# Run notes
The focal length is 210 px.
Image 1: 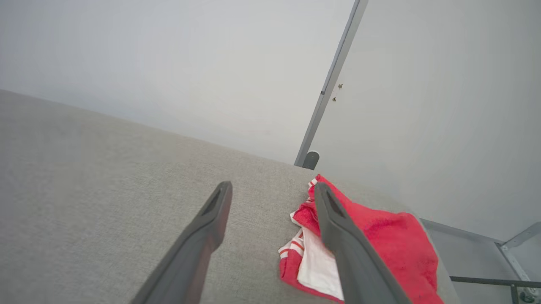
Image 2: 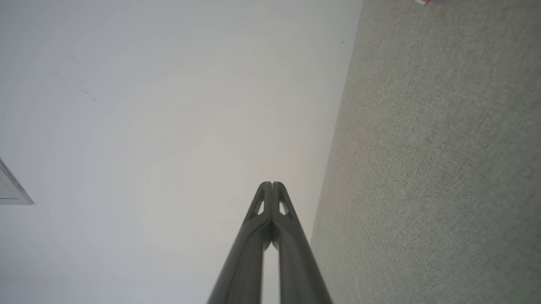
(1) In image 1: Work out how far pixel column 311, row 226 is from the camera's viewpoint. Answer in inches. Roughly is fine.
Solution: 11 in.
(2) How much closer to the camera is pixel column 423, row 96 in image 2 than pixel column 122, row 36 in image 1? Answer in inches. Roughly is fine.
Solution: 14 in.
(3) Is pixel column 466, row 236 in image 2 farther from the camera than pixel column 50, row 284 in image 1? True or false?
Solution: False.
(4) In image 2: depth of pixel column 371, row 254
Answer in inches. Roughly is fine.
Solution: 9 in.
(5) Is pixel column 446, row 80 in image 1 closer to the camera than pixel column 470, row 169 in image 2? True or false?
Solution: False.
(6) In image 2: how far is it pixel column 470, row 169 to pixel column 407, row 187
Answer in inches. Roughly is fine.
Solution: 2 in.
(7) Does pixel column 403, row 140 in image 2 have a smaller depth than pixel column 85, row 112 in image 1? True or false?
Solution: True.
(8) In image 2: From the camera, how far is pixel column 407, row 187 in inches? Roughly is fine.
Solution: 7 in.
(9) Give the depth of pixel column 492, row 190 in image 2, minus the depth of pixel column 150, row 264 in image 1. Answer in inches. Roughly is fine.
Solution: -4 in.
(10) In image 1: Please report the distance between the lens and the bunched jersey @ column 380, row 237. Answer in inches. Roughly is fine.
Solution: 10 in.
